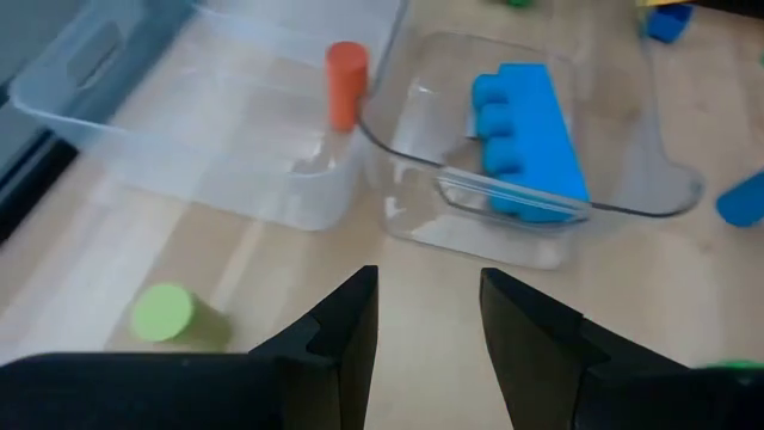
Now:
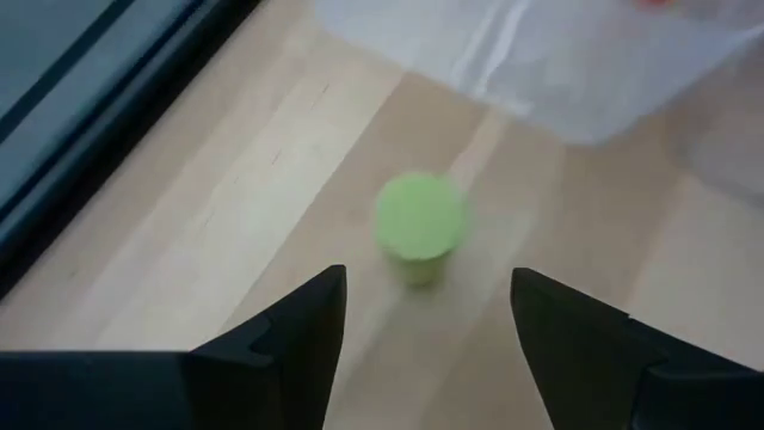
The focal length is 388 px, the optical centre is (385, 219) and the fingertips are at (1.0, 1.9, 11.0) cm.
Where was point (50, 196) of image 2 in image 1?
out of view
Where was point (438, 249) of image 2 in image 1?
[175, 330]
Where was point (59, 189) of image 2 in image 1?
out of view
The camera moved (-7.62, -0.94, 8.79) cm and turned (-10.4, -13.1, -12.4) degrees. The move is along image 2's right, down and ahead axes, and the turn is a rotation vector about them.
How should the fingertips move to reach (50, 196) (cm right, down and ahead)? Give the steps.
Match in image 1: out of view, so can't triangulate
Depth by eye: about 18.8 cm
Right of the camera: about -16.5 cm
Down from the camera: about -1.1 cm
From the fingertips = (right, down, depth) - fingertips = (-16.5, -1.1, 18.8) - (1.0, 1.9, 11.0) = (-17.5, -3.0, 7.8) cm
Would the fingertips close on that exact spot? no
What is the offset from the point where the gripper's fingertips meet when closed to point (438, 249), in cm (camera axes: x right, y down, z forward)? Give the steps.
Match in image 1: (175, 330)
Lens distortion: small
Without the rotation = (175, 330) rotated by (10.4, 13.1, 12.4) degrees = (273, 218)
Disparity in x = 273 - 438 = -165 px
Pixels from centre = 273 - 385 = -112 px
Depth = (focal length * move right - pixels from centre * move ahead) / disparity = (388 * (-7.62) - (-112) * 8.79) / (-165) = (-2956.56 - (-984.48)) / (-165) = -1972.08 / (-165) = 12.0 cm
Right of the camera = (x - centre x) * depth / focal length = (438 - 385) * 12.0 / 388 = 1.6 cm
Down from the camera = (y - centre y) * depth / focal length = (249 - 219) * 12.0 / 388 = 0.9 cm
From the fingertips = (right, down, depth) - fingertips = (1.6, 0.9, 12.0) - (1.0, 1.9, 11.0) = (0.6, -1.0, 1.0) cm
Would the fingertips close on that exact spot? maybe
